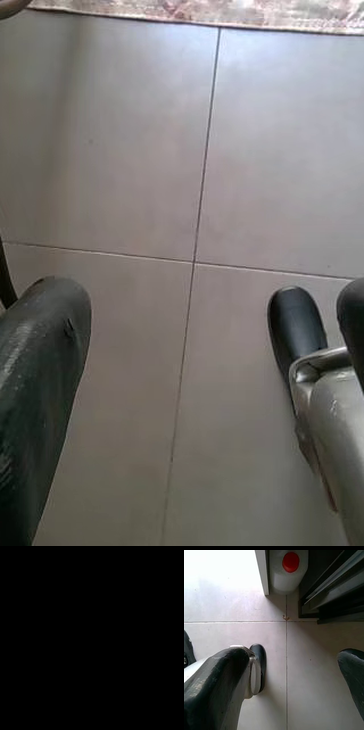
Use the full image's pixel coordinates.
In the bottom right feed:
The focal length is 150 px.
| further back: point column 277, row 643 or the red cap seen at column 287, row 567 | point column 277, row 643 |
| est. distance point column 277, row 643 to the red cap seen at column 287, row 567 | 31 cm |
| closer one (point column 251, row 624, point column 213, row 660) | point column 213, row 660 |
| point column 250, row 561 observed depth | 58 cm |
| lens-to-point column 251, row 721 distance | 64 cm |
